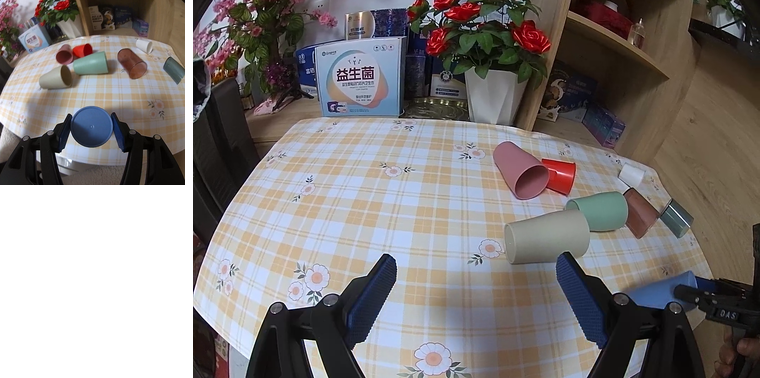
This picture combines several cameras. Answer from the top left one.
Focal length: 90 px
How much more depth does the surface at (138, 69) have than the surface at (79, 158)?
[A] 14.0 centimetres
[B] 7.4 centimetres
[B]

Please report the distance between the lens and the blue cup near (91, 128).
[A] 4.4 centimetres
[B] 20.8 centimetres
[C] 9.5 centimetres
[D] 45.4 centimetres
[C]

What's the range from the camera to the surface at (137, 69)?
[A] 24.7 centimetres
[B] 48.6 centimetres
[A]

The surface at (154, 131) closer than the surface at (40, 61)?
[A] No
[B] Yes
[B]

Checking: how far is the surface at (154, 98) from my camera right now?
[A] 14.5 centimetres
[B] 9.7 centimetres
[C] 21.7 centimetres
[C]

Estimate the camera's range to the surface at (101, 162).
[A] 8.2 centimetres
[B] 31.2 centimetres
[C] 16.0 centimetres
[D] 4.2 centimetres
[C]

